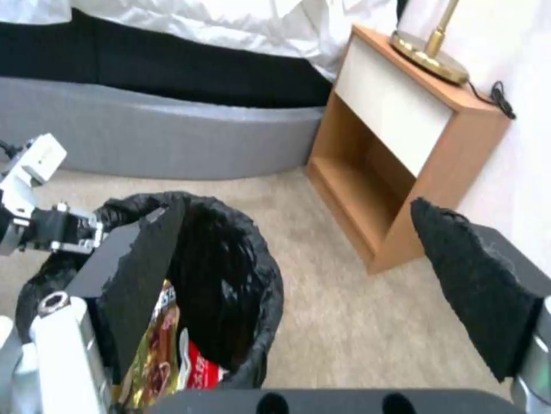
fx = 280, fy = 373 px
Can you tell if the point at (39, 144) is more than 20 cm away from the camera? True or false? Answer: true
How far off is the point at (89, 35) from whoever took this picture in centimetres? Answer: 59.9
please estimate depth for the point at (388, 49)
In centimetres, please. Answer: 76.1
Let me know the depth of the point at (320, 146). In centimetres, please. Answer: 105.3
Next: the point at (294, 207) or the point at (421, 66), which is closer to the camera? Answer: point at (421, 66)
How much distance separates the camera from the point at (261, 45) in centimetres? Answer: 76.1
